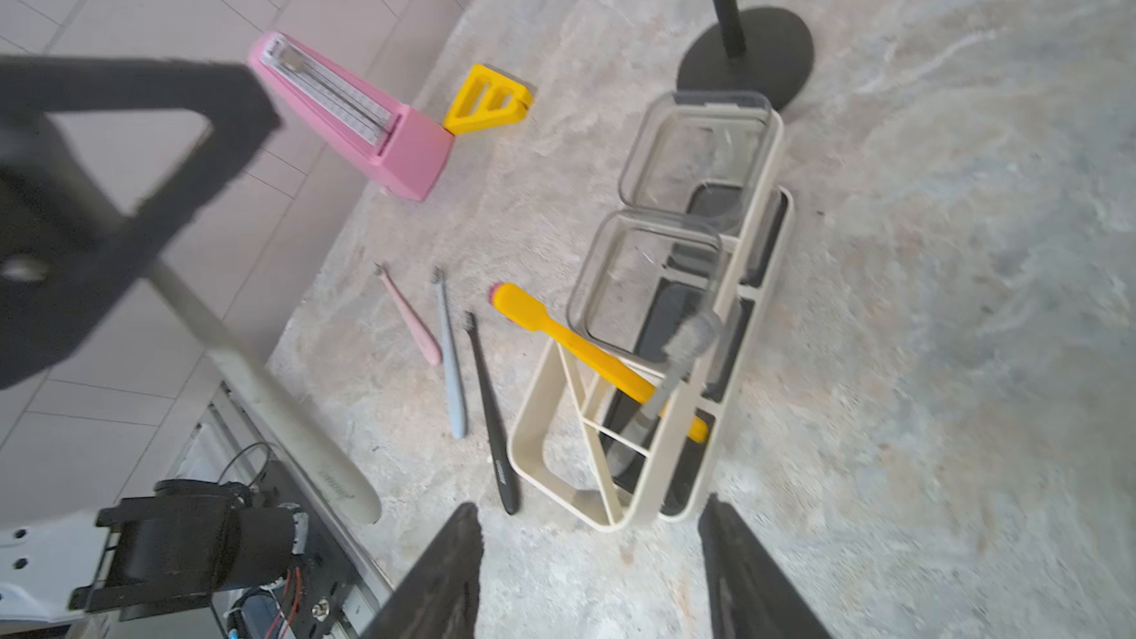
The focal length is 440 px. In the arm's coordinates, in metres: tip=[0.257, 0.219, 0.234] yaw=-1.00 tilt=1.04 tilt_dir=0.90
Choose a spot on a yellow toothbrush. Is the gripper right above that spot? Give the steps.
Yellow toothbrush: pixel (574, 346)
Where the gripper would land: (765, 527)
Gap right in the picture: about -0.050 m
Gap up in the picture: about 0.068 m
Picture right, in the arm's axes = (cos(yaw), sin(yaw)) = (cos(-1.00), sin(-1.00)) = (0.540, -0.841)
Picture up, in the arm's axes = (-sin(yaw), cos(yaw)) = (0.841, 0.540)
Move = gap right * picture right + gap up * picture up = -0.050 * (0.540, -0.841) + 0.068 * (0.841, 0.540) = (0.030, 0.079) m
New position = tip + move = (0.257, 0.219) + (0.030, 0.079) = (0.287, 0.298) m
Length of the move = sqrt(0.030^2 + 0.079^2) = 0.085 m
Lined up (within 0.02 m)? 0.085 >= 0.02, so no
